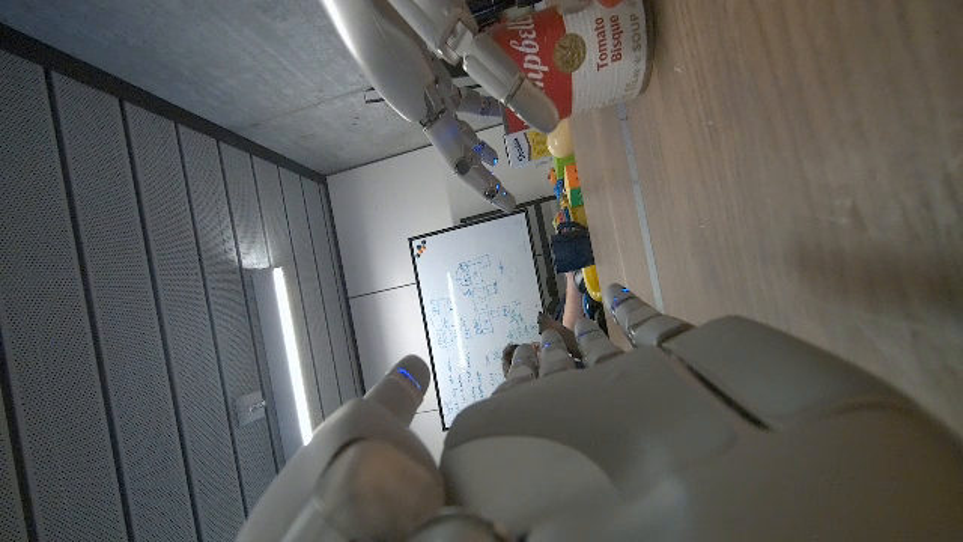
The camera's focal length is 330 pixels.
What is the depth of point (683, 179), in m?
0.207
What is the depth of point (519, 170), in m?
2.227
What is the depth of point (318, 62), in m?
1.443
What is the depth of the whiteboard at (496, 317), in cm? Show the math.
Actual size ≈ 71.8 cm
Edges: (426, 331), (539, 310)
Size in pixels = √((539 − 426)² + (331 − 310)²) = 115 px
Depth = focal length × actual size ÷ size in pixels = 330 × 71.8 ÷ 115 = 206.0 cm
